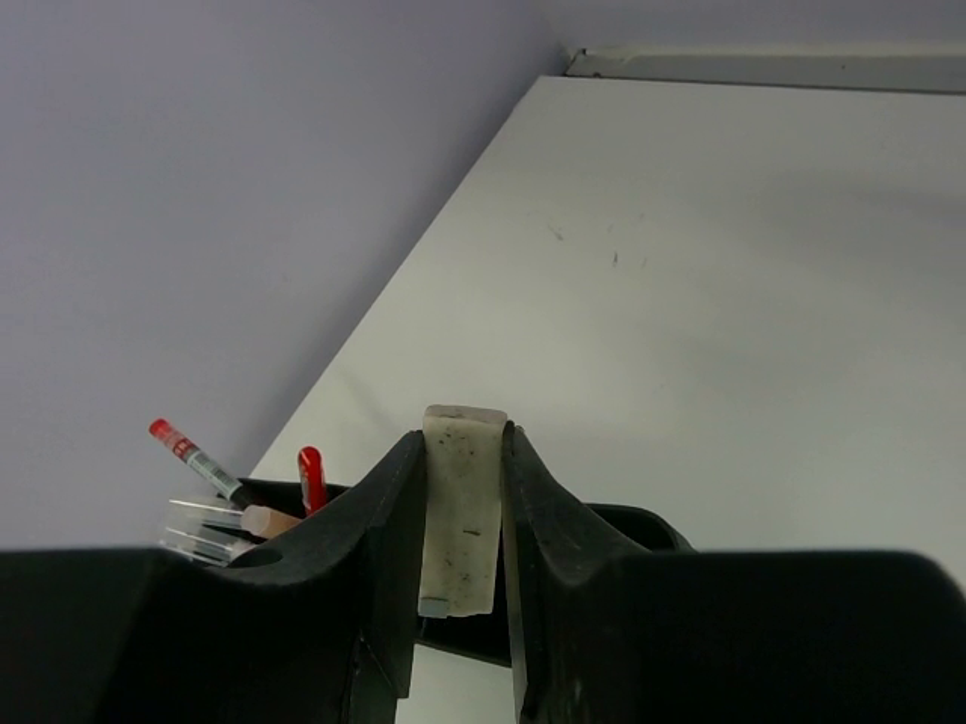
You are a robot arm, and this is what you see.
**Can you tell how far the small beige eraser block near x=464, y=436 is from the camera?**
Roughly 14 centimetres.

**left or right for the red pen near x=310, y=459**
Left.

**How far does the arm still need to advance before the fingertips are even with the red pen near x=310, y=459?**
Roughly 4 centimetres.

